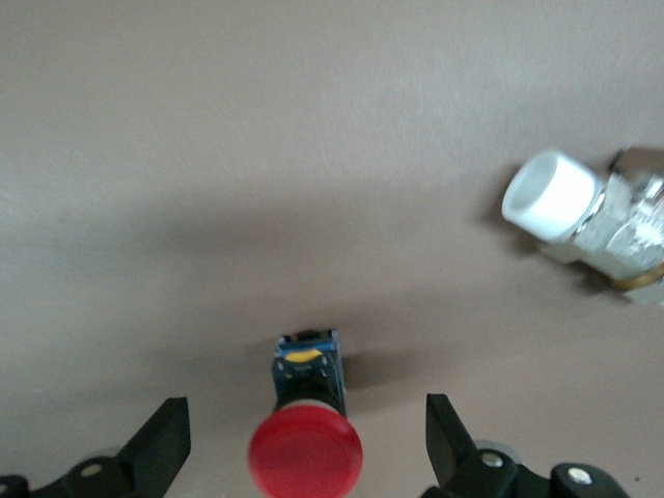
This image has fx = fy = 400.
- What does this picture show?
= Two black gripper fingers reach in from the bottom of a view of a plain pale surface, with a round red object attached to a dark blue part between them and a clear container with a white cap at the right edge.
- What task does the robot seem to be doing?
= Possibly reaching for or pressing something; it's unclear
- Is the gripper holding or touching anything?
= The gripper's fingers are open and don't appear to be holding anything.
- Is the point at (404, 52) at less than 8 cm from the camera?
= No.
